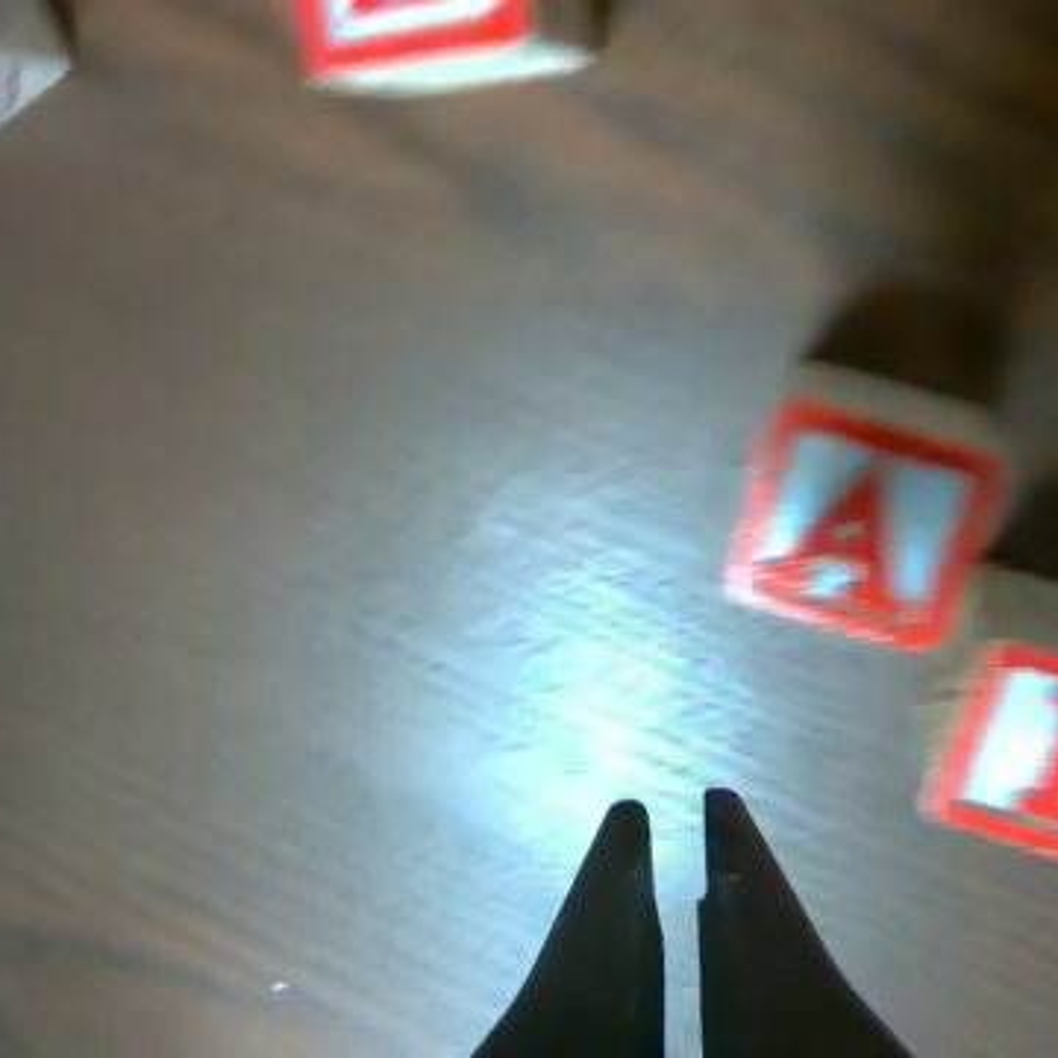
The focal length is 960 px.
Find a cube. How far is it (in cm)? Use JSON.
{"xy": [386, 45], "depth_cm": 11.7}
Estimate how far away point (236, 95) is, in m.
0.153
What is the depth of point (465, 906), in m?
0.197
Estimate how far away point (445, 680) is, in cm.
18.0
